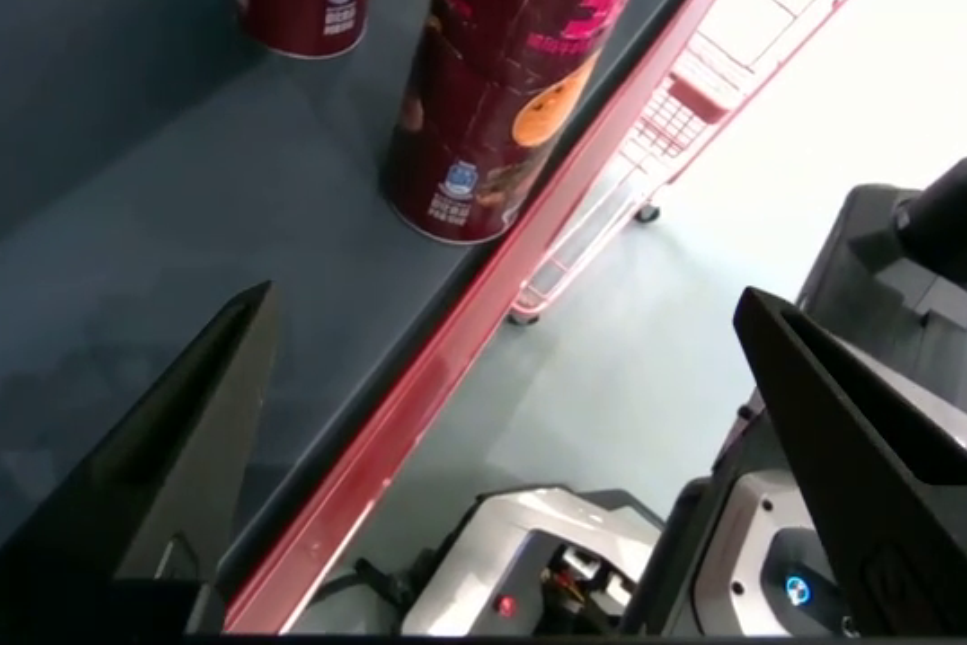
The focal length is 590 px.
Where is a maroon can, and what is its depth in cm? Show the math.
Position in the image: (311, 27)
Edge pixels: (243, 28), (363, 28)
Size in pixels = 363 − 243 = 120 px
Actual size ≈ 5.6 cm
Distance = focal length × actual size / size in pixels = 590 × 5.6 / 120 = 27.5 cm
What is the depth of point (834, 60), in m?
2.154
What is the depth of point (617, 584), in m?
1.037
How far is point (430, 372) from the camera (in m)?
0.248
